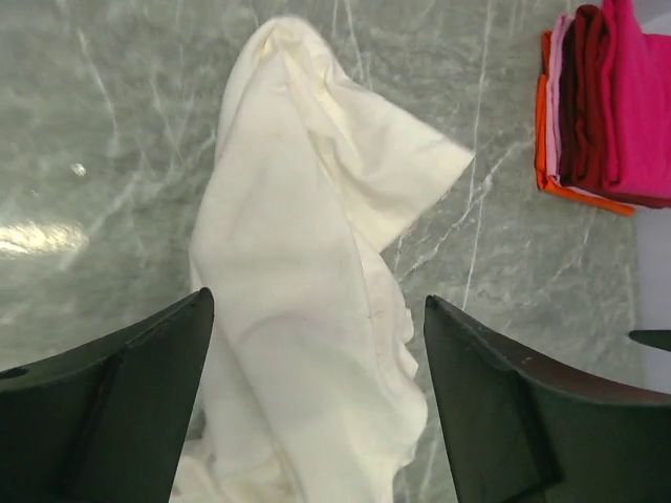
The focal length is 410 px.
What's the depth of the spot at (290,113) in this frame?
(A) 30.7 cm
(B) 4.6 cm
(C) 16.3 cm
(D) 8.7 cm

(A)

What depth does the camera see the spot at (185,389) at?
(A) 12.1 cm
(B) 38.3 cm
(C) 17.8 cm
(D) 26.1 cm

(A)

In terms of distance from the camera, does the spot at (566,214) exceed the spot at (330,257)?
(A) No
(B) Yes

(B)

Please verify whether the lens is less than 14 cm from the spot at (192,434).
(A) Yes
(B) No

(B)

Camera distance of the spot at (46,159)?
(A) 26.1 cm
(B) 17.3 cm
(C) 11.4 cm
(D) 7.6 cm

(A)

